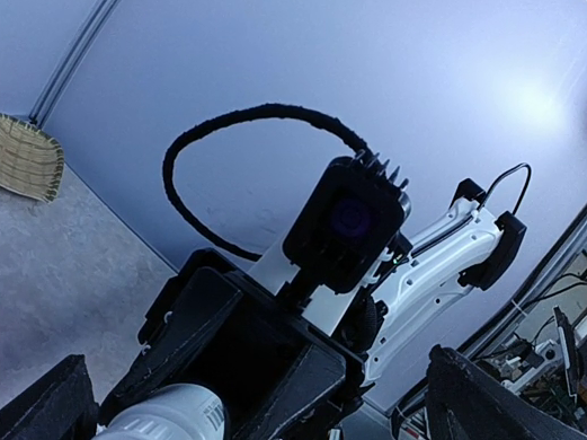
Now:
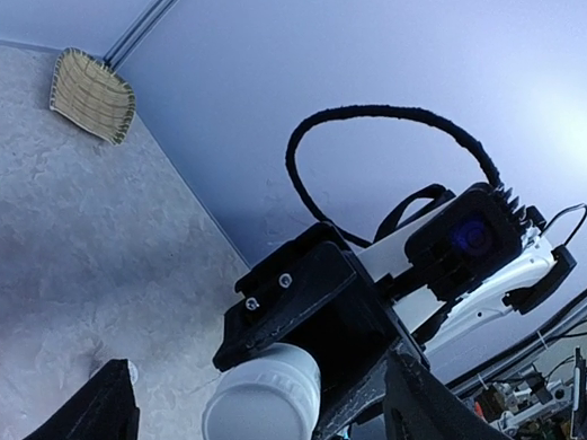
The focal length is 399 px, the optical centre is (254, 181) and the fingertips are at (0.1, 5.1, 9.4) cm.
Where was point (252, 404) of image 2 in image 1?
out of view
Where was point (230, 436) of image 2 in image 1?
out of view
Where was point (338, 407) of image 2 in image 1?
[244, 438]
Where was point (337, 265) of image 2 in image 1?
[216, 289]
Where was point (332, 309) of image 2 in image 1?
[230, 334]
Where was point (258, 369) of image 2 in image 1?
[130, 419]
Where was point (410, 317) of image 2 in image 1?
[323, 320]
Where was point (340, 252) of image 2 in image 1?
[220, 274]
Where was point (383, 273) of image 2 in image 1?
[281, 283]
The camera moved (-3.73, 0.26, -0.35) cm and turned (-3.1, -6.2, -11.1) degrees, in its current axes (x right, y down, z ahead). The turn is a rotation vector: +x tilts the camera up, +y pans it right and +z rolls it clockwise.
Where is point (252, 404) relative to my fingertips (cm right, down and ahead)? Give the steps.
In image 1: out of view, so can't triangulate
Estimated depth ≈ 8.6 cm
Right of the camera ≈ 0.0 cm
Down from the camera ≈ 5.4 cm
From the fingertips = (right, down, depth) - fingertips = (0.0, 5.4, 8.6) - (0.1, 5.1, 9.4) = (-0.1, 0.3, -0.8) cm
Would the fingertips close on that exact spot? yes
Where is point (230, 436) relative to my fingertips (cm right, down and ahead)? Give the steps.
In image 1: out of view, so can't triangulate
Estimated depth ≈ 8.5 cm
Right of the camera ≈ -0.6 cm
Down from the camera ≈ 6.3 cm
From the fingertips = (right, down, depth) - fingertips = (-0.6, 6.3, 8.5) - (0.1, 5.1, 9.4) = (-0.7, 1.2, -0.9) cm
Would the fingertips close on that exact spot? yes
